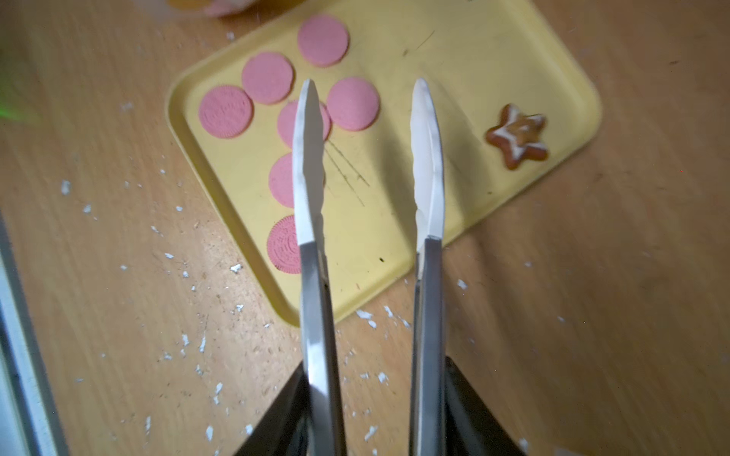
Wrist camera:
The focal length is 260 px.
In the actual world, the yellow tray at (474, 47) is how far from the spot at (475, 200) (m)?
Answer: 0.127 m.
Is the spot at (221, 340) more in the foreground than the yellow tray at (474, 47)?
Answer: Yes.
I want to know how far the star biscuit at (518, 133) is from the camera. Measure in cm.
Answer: 20.2 cm.
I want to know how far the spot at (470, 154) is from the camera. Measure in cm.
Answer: 21.4 cm.
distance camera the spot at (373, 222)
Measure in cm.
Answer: 20.5 cm.
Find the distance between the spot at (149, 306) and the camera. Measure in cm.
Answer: 19.6 cm.
